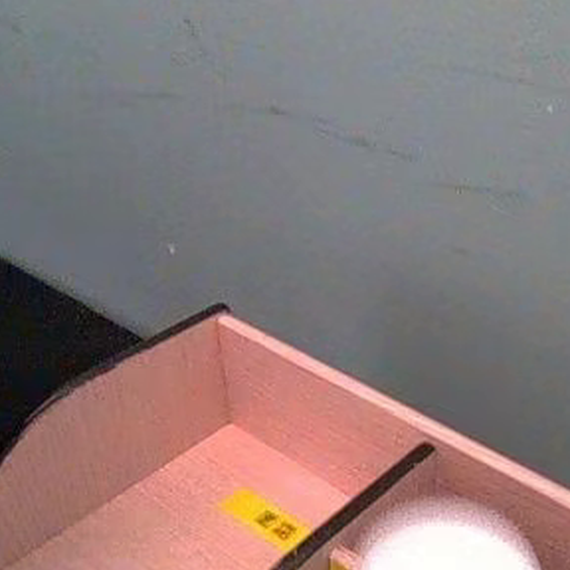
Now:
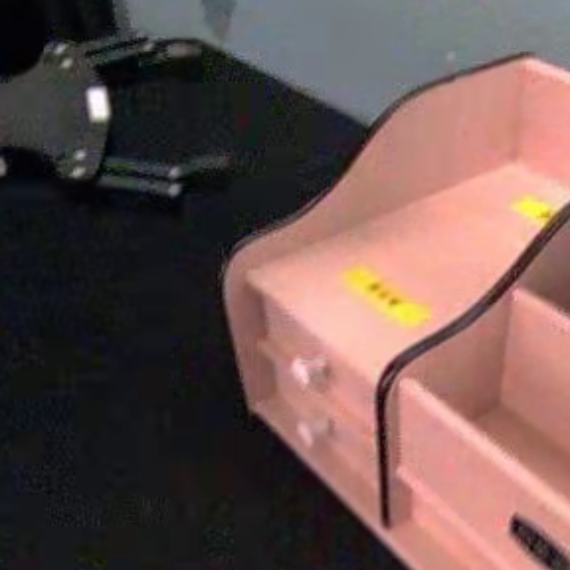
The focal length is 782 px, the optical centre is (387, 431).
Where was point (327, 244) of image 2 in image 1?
out of view
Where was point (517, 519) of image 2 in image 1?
out of view
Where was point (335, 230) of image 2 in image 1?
out of view
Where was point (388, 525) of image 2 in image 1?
out of view
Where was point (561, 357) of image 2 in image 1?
out of view
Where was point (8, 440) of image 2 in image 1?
out of view
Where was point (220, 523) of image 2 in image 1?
out of view
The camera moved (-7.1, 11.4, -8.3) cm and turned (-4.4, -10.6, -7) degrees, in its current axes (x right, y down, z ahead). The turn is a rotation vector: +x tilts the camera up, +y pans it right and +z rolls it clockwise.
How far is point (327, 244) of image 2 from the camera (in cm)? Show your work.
Match in image 1: out of view, so can't triangulate
Depth by eye ≈ 36.8 cm
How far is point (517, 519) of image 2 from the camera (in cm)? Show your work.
Match in image 1: out of view, so can't triangulate
Depth by eye ≈ 26.4 cm
